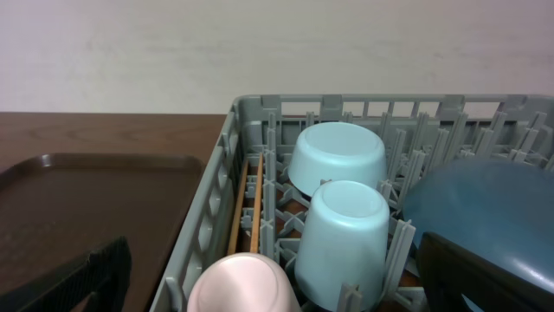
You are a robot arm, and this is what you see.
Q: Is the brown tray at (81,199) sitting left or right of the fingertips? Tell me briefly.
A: Looks like left.
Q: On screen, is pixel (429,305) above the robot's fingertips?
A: No.
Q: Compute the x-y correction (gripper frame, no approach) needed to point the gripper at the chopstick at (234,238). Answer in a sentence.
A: Move 44 mm left and 133 mm down.
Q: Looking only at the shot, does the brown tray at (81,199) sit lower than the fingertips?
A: No.
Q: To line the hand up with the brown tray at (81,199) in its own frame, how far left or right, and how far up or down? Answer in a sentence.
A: It's 257 mm left and 137 mm down.
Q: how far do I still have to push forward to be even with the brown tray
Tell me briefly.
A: Around 237 mm forward.
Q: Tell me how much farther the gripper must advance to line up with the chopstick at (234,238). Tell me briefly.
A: Approx. 162 mm.
